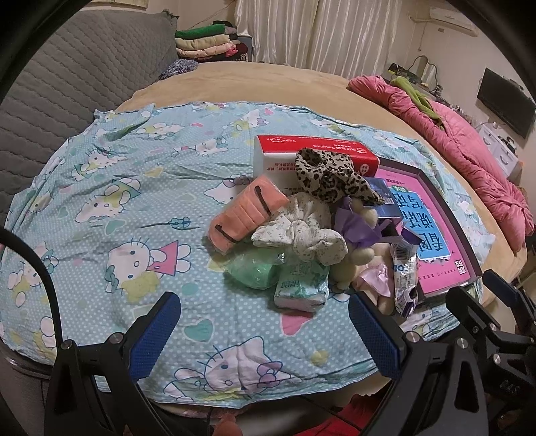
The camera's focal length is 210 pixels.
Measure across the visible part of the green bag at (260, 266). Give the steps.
True span: about 4.9 cm
Endpoints: (234, 256), (278, 274)
Span in pixels = sqrt((278 - 234)^2 + (274 - 256)^2) = 48 px
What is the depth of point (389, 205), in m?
0.232
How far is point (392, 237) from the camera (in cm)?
19.6
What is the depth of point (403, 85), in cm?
72.1
